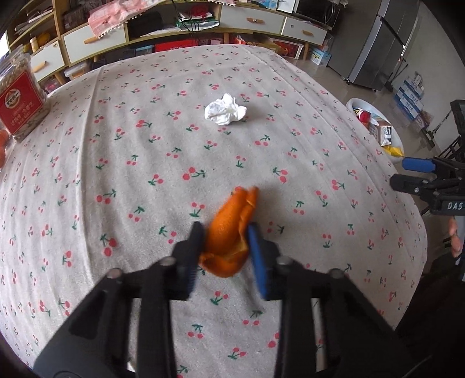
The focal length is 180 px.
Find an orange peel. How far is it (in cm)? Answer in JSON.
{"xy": [230, 233], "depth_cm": 10.8}
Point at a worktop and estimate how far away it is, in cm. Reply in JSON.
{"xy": [116, 174], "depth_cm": 13.8}
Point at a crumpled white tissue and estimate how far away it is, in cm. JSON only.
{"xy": [225, 111], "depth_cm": 17.0}
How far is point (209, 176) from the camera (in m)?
0.149
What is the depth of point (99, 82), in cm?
20.3
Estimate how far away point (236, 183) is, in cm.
14.8
